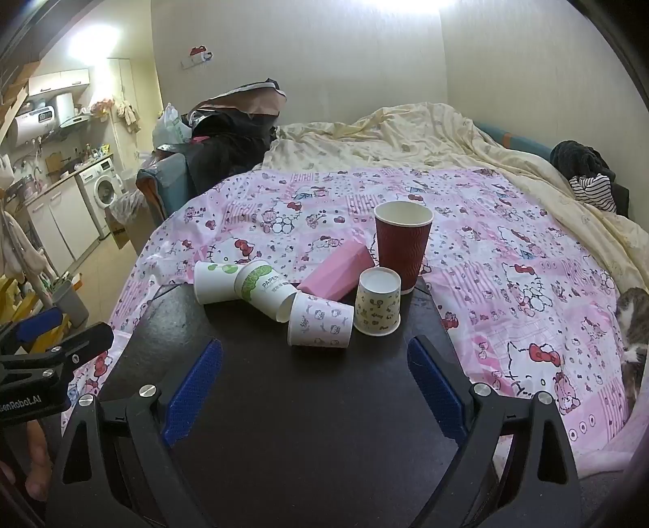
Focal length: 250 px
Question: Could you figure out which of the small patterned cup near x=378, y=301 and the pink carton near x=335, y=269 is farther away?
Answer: The pink carton is deeper.

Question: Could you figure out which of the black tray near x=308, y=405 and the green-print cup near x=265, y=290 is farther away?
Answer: The green-print cup is deeper.

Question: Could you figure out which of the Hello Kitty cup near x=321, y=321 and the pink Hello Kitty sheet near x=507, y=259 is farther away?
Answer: The pink Hello Kitty sheet is deeper.

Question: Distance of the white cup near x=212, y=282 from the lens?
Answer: 35.0 cm, roughly.

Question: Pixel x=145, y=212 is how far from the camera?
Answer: Close to 75.0 cm.

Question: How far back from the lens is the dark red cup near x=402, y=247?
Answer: It's 31.8 cm away.

